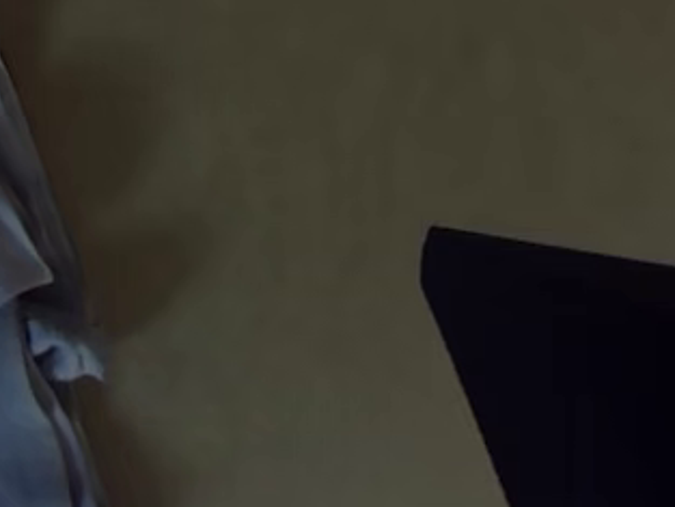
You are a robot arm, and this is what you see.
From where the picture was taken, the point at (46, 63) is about 19.5 centimeters away.
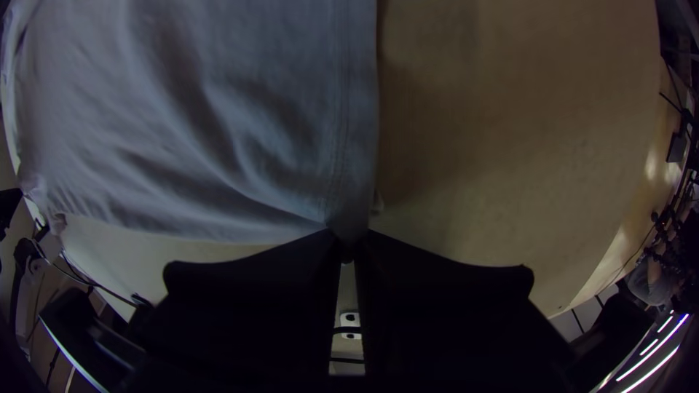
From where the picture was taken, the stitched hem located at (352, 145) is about 10.5 centimeters away.
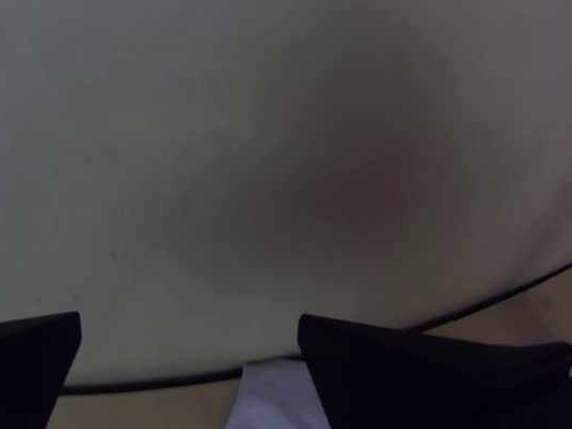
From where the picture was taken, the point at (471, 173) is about 29.4 centimeters away.
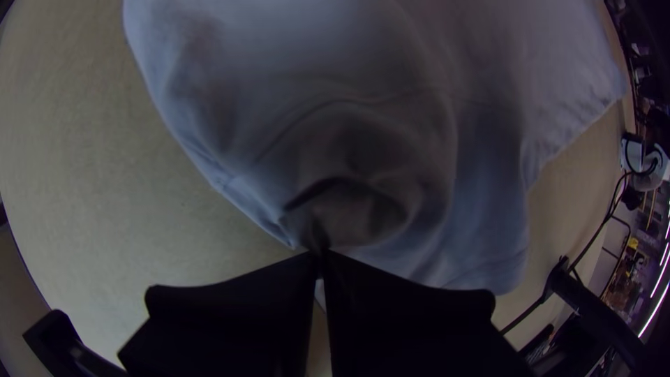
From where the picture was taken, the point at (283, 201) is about 10.3 centimeters away.
